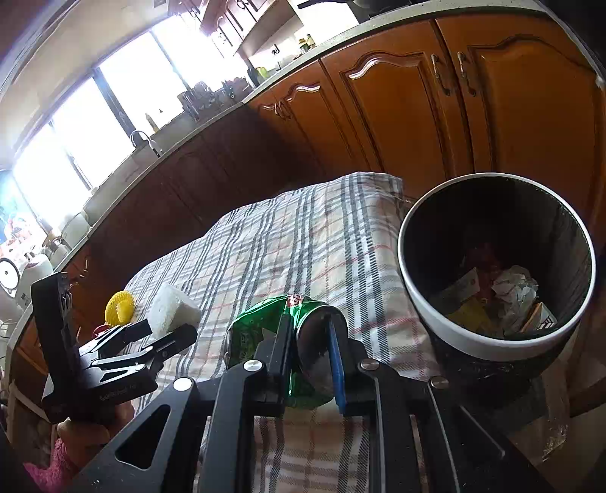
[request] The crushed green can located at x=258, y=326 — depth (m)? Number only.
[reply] 0.140
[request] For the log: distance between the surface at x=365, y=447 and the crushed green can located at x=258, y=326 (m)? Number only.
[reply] 0.106
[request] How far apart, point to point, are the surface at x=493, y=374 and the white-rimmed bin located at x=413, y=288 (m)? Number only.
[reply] 0.093
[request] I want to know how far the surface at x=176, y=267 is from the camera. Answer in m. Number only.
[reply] 0.480
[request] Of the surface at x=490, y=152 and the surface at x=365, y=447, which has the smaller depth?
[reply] surface at x=365, y=447
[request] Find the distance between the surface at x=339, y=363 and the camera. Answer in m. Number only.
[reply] 0.079
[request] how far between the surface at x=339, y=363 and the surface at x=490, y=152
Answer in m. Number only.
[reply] 0.638
